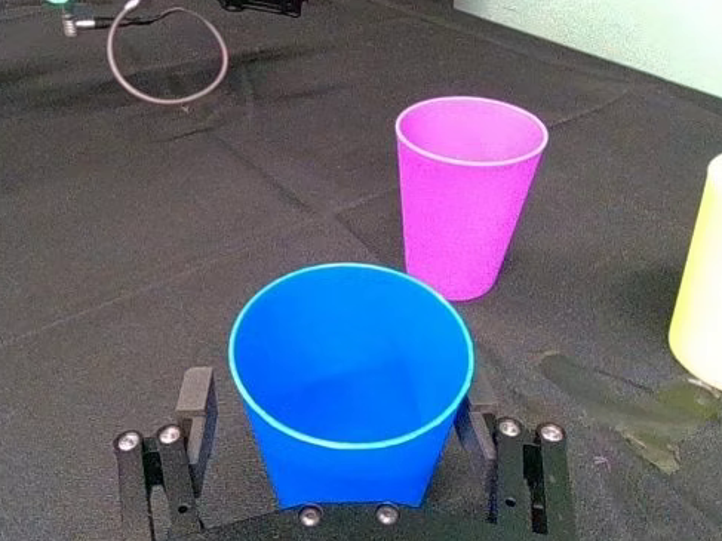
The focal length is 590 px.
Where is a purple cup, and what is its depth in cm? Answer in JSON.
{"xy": [463, 227], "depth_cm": 24.7}
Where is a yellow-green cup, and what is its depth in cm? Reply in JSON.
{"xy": [716, 329], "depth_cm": 22.0}
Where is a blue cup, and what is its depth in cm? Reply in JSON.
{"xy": [352, 359], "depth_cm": 19.0}
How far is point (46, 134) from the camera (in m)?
0.444
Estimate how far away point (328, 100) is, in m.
0.476
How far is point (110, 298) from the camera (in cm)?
29.3
